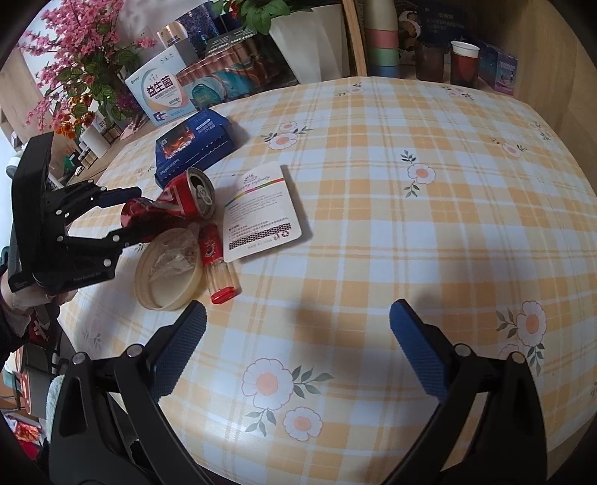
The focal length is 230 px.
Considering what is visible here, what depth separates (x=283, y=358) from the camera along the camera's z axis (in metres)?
0.146

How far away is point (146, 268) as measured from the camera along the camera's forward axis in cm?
21.3

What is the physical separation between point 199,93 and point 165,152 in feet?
0.799

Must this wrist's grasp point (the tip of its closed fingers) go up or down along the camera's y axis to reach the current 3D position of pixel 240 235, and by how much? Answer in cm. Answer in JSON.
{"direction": "up", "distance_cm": 4.0}

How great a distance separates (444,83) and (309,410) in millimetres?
606

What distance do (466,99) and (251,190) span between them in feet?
1.287

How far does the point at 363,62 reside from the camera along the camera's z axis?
33.0 centimetres

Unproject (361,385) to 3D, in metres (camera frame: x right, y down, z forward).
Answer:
(0.041, 0.095, 0.124)

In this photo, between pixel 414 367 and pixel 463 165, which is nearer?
pixel 414 367

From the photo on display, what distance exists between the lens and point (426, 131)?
0.235 m

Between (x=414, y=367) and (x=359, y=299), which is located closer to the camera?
(x=414, y=367)

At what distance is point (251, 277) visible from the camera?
0.617ft

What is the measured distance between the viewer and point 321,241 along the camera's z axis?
0.621 ft

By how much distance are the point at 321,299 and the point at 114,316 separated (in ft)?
0.830

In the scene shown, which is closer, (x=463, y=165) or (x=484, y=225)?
(x=484, y=225)

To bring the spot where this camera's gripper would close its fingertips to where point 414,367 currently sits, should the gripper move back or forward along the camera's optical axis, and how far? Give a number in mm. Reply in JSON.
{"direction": "back", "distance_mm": 52}

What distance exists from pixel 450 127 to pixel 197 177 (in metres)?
0.319

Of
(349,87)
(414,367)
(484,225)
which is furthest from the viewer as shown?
(349,87)

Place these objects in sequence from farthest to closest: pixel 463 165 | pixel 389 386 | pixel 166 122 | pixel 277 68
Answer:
1. pixel 166 122
2. pixel 277 68
3. pixel 463 165
4. pixel 389 386

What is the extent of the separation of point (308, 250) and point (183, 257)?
11.5 centimetres

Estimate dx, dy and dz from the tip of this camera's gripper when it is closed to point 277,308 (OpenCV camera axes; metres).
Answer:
(-0.018, 0.016, 0.039)

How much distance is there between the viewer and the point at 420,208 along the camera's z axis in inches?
7.14

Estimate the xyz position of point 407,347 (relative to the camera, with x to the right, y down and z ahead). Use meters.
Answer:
(0.048, 0.048, 0.086)

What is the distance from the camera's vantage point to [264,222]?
198 millimetres

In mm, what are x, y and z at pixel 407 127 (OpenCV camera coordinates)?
(138, -143, 246)

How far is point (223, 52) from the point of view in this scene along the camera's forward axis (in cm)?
35.3

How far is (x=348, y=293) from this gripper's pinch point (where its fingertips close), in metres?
0.047
